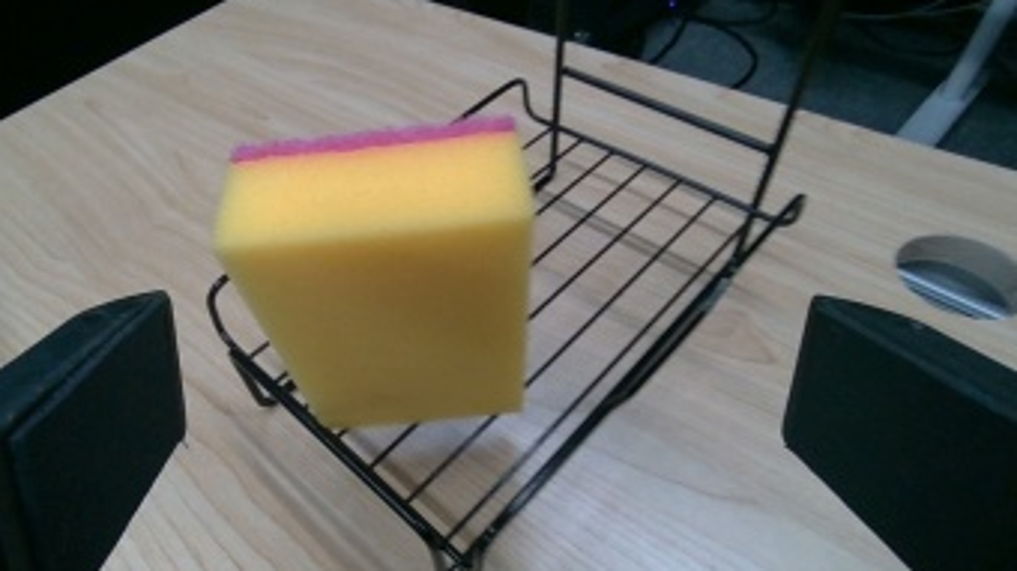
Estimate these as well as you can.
Width of the sponge greater than 5 cm? (yes/no)

yes

